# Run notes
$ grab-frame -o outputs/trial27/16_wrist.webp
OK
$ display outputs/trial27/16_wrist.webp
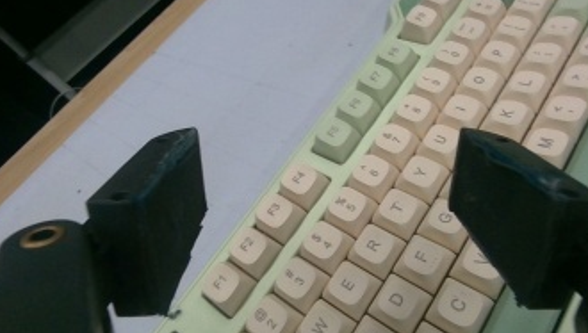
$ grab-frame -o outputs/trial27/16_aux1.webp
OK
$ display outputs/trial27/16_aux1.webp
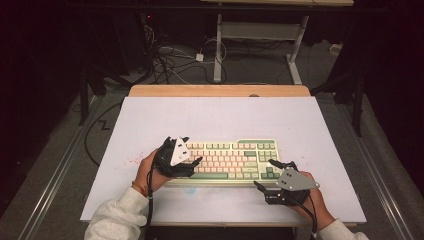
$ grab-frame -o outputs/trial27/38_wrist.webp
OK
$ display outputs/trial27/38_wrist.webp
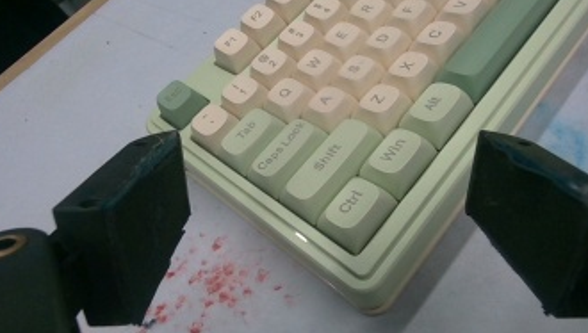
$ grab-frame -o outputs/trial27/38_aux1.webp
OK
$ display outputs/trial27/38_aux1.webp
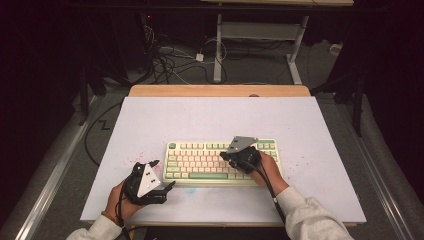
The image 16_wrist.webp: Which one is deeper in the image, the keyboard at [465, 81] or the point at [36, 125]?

That's the point at [36, 125].

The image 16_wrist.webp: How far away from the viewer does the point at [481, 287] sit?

Roughly 0.132 m from the viewpoint.

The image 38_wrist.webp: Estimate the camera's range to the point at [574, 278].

0.069 m or so.

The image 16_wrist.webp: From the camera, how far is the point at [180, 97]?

Looks like 0.324 m.

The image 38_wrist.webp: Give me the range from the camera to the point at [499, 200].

I'd say 0.088 m.

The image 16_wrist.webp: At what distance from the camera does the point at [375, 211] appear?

Its depth is about 0.163 m.

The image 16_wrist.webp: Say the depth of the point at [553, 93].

The camera is 0.165 m from the point at [553, 93].

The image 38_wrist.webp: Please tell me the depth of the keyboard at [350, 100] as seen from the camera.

The camera is 0.151 m from the keyboard at [350, 100].

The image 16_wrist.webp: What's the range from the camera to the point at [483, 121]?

Looks like 0.170 m.

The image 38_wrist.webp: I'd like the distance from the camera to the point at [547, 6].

About 0.149 m.

